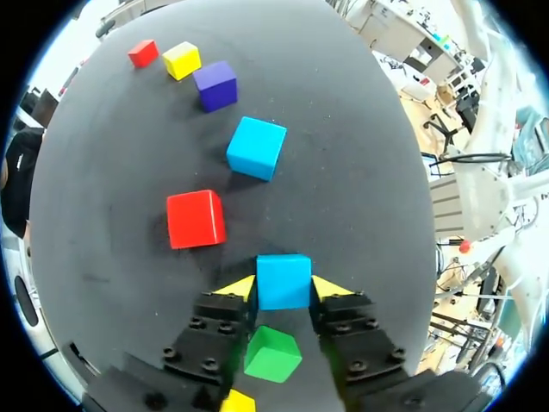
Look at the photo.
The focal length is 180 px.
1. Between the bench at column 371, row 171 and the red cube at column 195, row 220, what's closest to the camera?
the red cube
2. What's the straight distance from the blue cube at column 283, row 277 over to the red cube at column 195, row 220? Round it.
6 cm
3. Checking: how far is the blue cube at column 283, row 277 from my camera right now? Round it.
10 cm
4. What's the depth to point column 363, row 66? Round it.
17 cm
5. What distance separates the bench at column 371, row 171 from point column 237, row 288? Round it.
14 cm
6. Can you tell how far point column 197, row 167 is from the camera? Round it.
13 cm
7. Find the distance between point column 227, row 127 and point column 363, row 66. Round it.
21 cm
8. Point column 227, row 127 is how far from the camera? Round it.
14 cm
